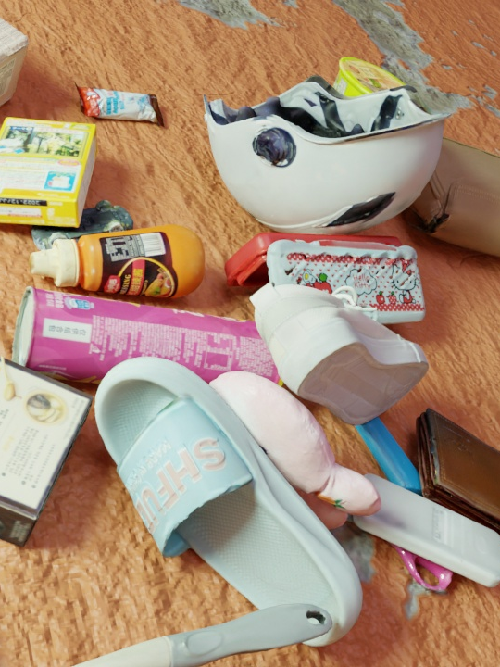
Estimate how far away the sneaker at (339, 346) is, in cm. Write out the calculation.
Edge pixels: (250, 297), (408, 392)
Real size parallel to the image plane ≈ 15.2 cm
Size in pixels = √((408 − 250)² + (392 − 297)²) = 184 px
Focal length ≈ 850 px
Depth = focal length × real size ÷ size in pixels = 850 × 15.2 ÷ 184 = 70.2 cm
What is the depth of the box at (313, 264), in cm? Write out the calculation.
Edge pixels: (226, 275), (421, 280)
Real size parallel to the image plane ≈ 19.2 cm
Size in pixels = √((421 − 226)² + (280 − 275)²) = 195 px
Depth = focal length × real size ÷ size in pixels = 850 × 19.2 ÷ 195 = 83.7 cm
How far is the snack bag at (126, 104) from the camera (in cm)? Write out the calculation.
Edge pixels: (81, 101), (160, 111)
Real size parallel to the image plane ≈ 8.9 cm
Size in pixels = √((160 − 81)² + (111 − 101)²) = 80 px
Depth = focal length × real size ÷ size in pixels = 850 × 8.9 ÷ 80 = 94.6 cm
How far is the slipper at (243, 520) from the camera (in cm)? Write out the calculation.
Edge pixels: (112, 369), (331, 644)
Real size parallel to the image plane ≈ 24.4 cm
Size in pixels = √((331 − 112)² + (644 − 369)²) = 352 px
Depth = focal length × real size ÷ size in pixels = 850 × 24.4 ÷ 352 = 58.9 cm
